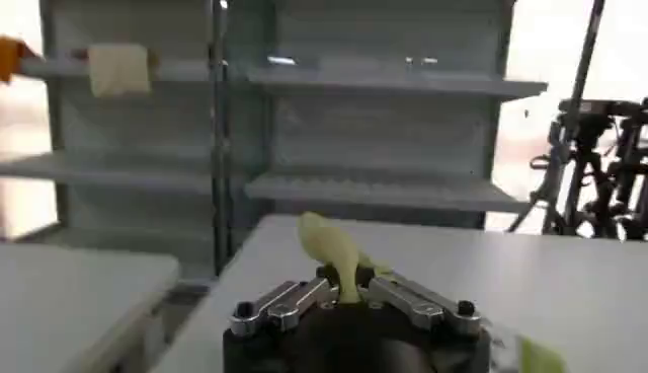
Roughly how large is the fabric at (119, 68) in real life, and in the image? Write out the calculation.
Actual size: about 19.2 cm
Edge pixels: (89, 71), (148, 66)
Size in pixels = sqrt((148 - 89)^2 + (71 - 66)^2) = 59 px
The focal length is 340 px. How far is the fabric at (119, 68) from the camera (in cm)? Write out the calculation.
Depth = focal length * actual size / size in pixels = 340 * 19.2 / 59 = 110.6 cm
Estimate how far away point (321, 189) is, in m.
1.116
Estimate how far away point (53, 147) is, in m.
1.497
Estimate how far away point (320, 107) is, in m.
1.374
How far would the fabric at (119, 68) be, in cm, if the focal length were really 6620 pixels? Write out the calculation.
Depth = focal length * actual size / size in pixels = 6620 * 19.2 / 59 = 2154.3 cm
